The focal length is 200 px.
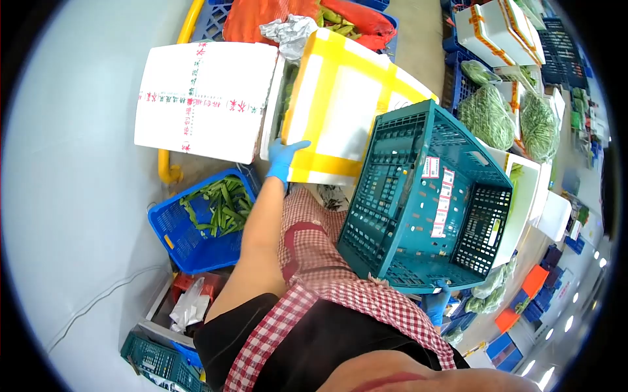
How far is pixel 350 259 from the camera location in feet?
1.469

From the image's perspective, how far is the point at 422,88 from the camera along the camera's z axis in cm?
58.7

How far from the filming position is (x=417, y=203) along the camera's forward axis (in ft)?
1.957

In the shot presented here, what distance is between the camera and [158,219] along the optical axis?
947mm

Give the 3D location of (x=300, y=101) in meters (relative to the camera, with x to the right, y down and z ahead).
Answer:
(-0.024, -0.238, 0.483)

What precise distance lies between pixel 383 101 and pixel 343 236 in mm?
437

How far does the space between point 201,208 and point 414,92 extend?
137.0 cm

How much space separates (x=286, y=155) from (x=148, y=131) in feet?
2.136

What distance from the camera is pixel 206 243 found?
1247mm

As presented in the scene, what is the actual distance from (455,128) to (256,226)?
49.2cm

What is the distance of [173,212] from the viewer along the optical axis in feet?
3.579

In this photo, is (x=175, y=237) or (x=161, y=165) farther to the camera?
(x=175, y=237)

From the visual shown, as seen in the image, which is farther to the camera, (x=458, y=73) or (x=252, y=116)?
(x=458, y=73)

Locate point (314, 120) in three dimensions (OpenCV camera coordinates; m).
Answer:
(0.011, -0.194, 0.507)

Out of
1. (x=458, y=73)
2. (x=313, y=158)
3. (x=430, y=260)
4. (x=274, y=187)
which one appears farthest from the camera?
(x=458, y=73)

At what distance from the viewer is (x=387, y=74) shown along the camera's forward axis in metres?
0.517

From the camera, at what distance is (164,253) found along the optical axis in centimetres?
123.1

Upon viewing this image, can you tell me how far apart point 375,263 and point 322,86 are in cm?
44.0

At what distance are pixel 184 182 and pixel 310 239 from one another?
1098 millimetres

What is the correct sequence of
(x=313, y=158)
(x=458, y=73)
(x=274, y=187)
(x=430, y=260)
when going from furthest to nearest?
(x=458, y=73) > (x=430, y=260) > (x=313, y=158) > (x=274, y=187)

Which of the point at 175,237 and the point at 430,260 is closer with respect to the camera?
the point at 430,260

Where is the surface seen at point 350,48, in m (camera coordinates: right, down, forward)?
(0.110, -0.400, 0.438)

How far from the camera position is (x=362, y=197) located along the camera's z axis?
515 mm
